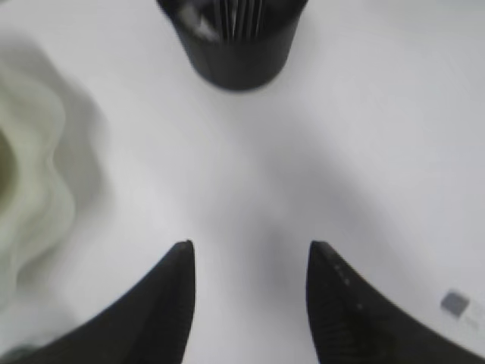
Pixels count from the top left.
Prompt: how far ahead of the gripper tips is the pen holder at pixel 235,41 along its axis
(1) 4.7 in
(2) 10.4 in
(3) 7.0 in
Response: 1

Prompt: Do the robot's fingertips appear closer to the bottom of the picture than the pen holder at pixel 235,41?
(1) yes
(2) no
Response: 1

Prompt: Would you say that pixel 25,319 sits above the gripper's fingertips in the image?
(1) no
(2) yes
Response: 1

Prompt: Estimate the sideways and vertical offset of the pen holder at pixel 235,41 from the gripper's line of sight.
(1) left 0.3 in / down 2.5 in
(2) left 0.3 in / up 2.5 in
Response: 2

